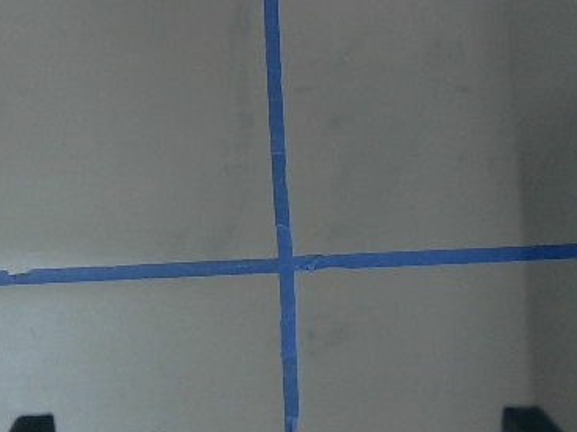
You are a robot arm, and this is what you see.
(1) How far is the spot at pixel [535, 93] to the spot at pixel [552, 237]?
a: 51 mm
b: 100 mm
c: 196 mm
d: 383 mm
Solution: b: 100 mm
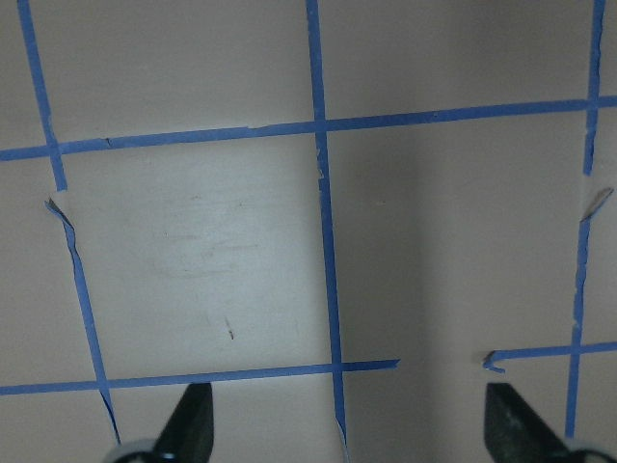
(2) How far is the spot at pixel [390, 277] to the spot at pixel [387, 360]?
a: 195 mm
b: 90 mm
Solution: b: 90 mm
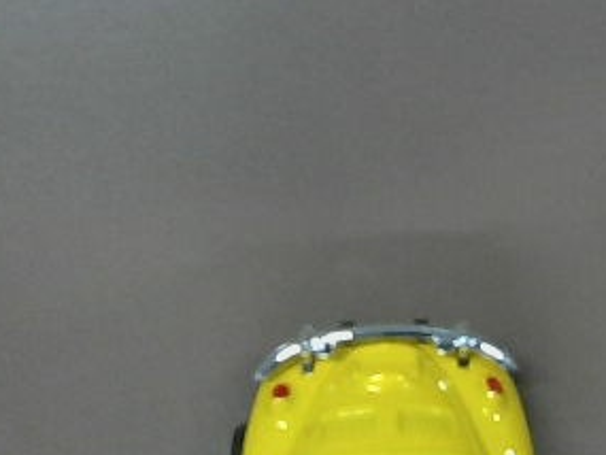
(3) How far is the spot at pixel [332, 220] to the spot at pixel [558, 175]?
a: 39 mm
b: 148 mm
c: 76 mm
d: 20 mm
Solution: a: 39 mm
